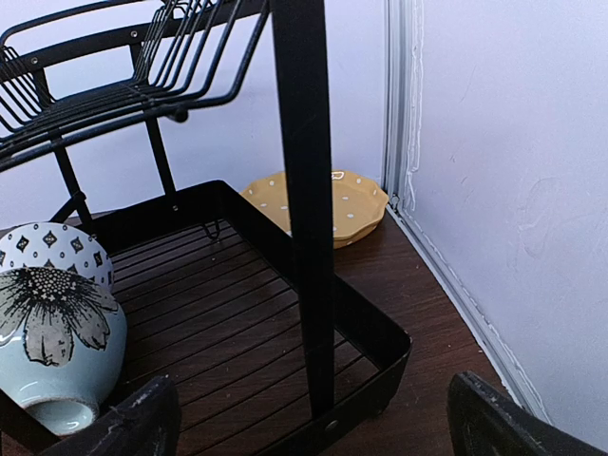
[request] What's the along-axis gap between the gripper tips and the black dish rack @ (241, 254)? I need it in metres.
[reply] 0.237
[request] Which direction and how far sideways to align the fingertips with the black dish rack @ (241, 254)? I need it in metres. Use signs: + is right.
[reply] -0.073
